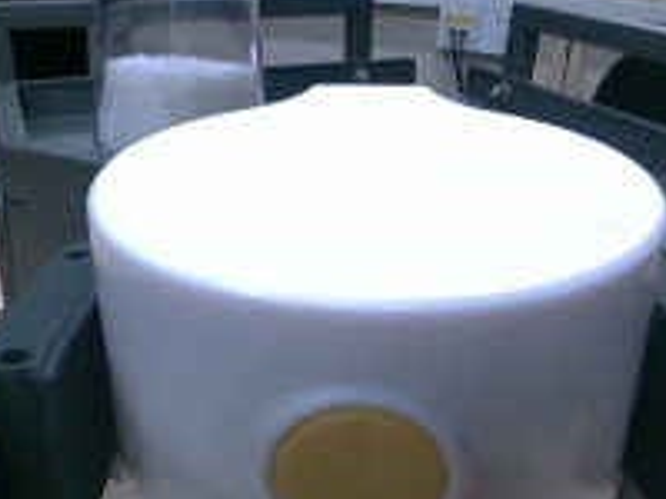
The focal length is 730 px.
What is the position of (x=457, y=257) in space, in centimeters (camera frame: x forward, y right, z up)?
(6.4, 1.1, -0.1)

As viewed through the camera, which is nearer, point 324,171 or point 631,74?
point 324,171

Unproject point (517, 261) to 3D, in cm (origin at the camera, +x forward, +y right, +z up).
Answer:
(6.4, 1.6, -0.1)

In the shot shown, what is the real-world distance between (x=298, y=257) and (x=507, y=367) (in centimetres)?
2.0

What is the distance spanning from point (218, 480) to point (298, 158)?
3.6cm

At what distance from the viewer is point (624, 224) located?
72 millimetres

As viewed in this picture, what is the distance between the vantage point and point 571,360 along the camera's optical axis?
6.7 centimetres

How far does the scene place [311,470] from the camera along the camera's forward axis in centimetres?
6.6

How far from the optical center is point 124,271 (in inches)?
2.69

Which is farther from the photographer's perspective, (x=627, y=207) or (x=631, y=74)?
(x=631, y=74)

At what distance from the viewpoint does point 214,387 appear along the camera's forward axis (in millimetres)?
66

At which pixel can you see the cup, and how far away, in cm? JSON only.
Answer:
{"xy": [377, 374], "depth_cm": 6.2}

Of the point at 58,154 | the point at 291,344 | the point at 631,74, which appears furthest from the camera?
the point at 631,74

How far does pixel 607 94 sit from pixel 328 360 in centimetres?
91.4

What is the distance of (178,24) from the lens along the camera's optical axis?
25.6cm

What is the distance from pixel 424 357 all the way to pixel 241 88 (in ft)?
0.74

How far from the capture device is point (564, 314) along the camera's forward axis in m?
0.06

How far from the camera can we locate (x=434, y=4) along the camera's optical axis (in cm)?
155.4
